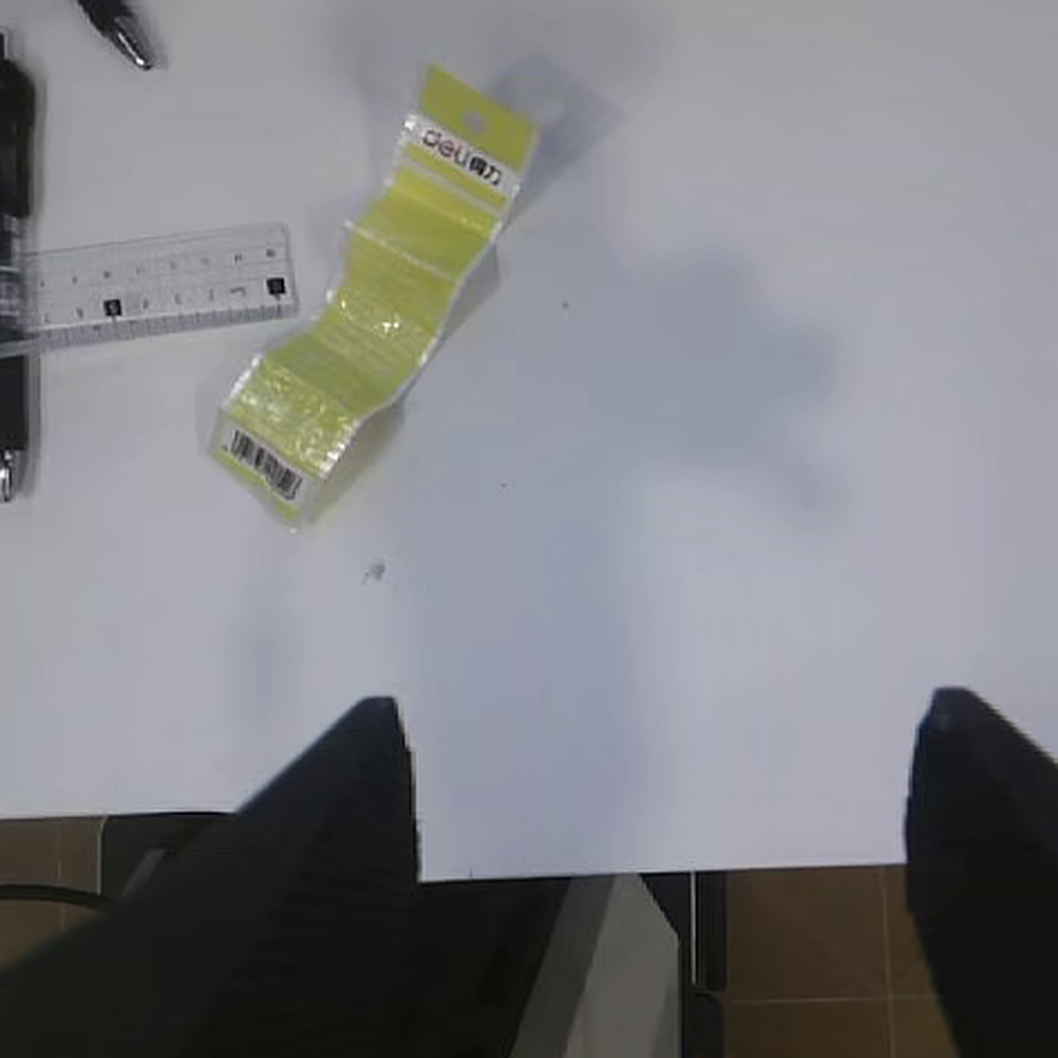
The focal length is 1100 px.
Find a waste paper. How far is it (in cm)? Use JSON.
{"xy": [381, 303], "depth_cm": 34.2}
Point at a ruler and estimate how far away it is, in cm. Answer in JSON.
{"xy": [126, 289], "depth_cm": 34.8}
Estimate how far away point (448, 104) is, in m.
0.321
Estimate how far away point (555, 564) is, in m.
0.346
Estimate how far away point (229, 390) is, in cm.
35.1
